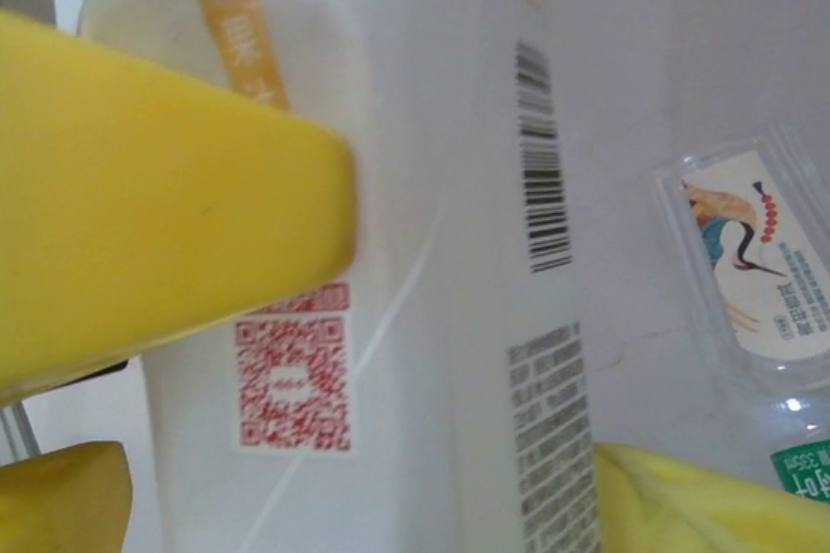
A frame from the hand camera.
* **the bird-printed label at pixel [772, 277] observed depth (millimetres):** 197
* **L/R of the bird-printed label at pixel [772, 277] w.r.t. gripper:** right
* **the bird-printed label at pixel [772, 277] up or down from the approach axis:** down
